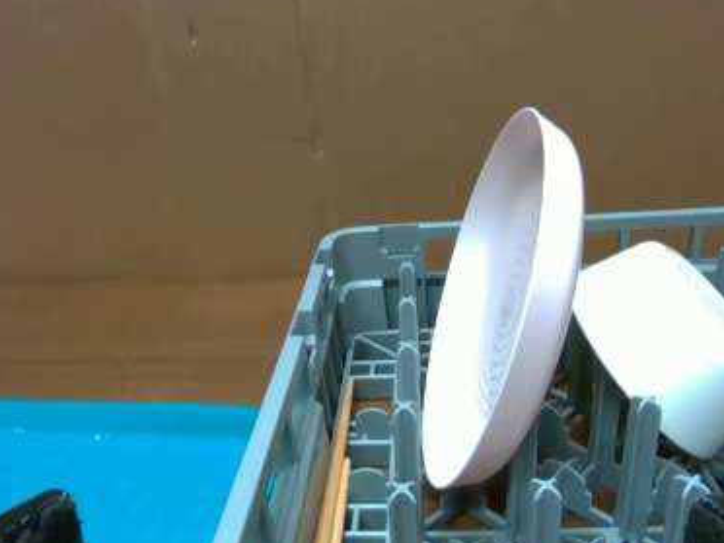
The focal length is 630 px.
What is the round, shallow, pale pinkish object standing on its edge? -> A plate or shallow bowl
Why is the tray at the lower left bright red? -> It isn't red; it's bright blue.
What distance lies between the chopsticks at [333, 512] and the tips of the gripper (centimetres)? -> approximately 23.8 cm
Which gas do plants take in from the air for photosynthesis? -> Carbon dioxide
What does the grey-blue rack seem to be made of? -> It seems to be made of plastic.
